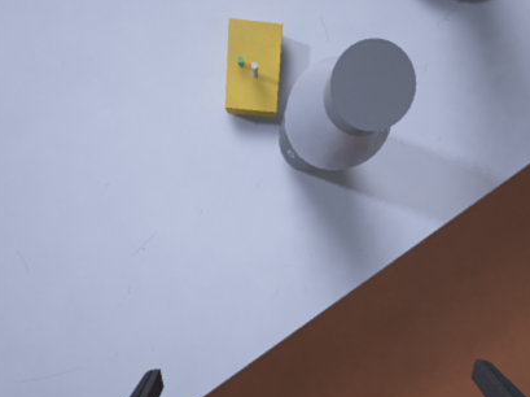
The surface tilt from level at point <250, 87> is 0°.
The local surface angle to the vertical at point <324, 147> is 24°.
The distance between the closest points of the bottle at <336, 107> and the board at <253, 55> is 0.3 in.
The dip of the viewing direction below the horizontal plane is 86°.
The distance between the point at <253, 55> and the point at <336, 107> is 6.0 in.
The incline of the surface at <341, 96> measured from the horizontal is 0°.
